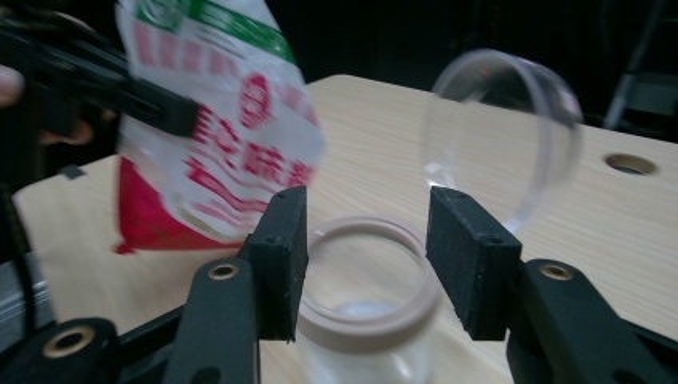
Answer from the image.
**Question:** The pouch seen at column 216, row 135 closer than 10 centimetres to the lens? Yes or no?
**Answer:** No.

**Question:** 30 centimetres: is the spot at column 315, row 96 farther than that from the camera? Yes or no?
**Answer:** Yes.

**Question:** How far from the camera would you say the spot at column 514, row 319 is? I need it in cm. No need to be exact. Just the number.
**Answer:** 7

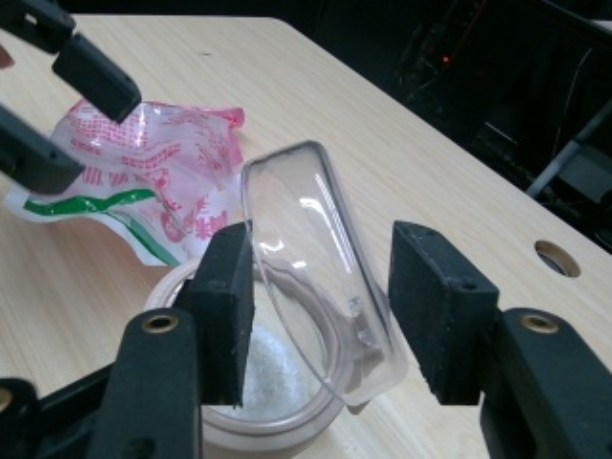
**Question:** The bag seen at column 150, row 173 closer than 10 centimetres to the lens? Yes or no?
**Answer:** No.

**Question:** 50 centimetres: is the spot at column 108, row 278 farther than that from the camera? Yes or no?
**Answer:** No.

**Question:** How far from the camera would you say the spot at column 547, row 150 is? I need it in cm. No need to be exact. Just the number.
**Answer:** 178

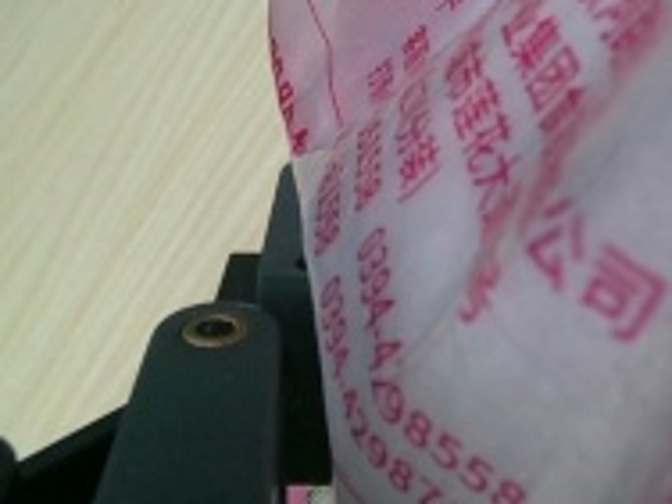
**Question:** The spot at column 269, row 427 closer than 10 centimetres to the lens? Yes or no?
**Answer:** Yes.

**Question:** 10 centimetres: is the spot at column 462, row 187 farther than that from the camera? Yes or no?
**Answer:** No.

**Question:** How far from the camera would you say the spot at column 216, row 126 is? I need it in cm. No need to be exact. Just the number.
**Answer:** 26

